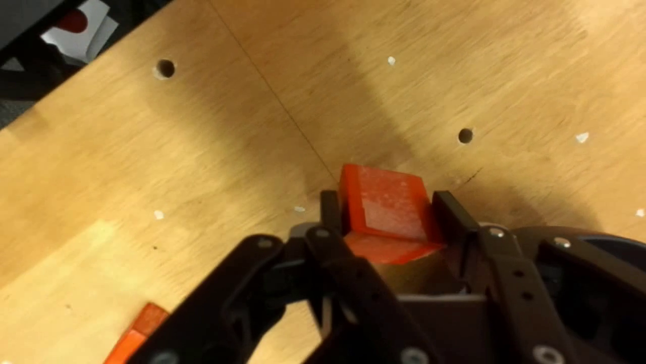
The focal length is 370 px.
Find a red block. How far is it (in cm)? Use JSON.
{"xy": [393, 235], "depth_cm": 15.1}
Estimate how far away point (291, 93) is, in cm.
20.7
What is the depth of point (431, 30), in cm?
20.6
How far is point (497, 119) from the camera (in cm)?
22.3
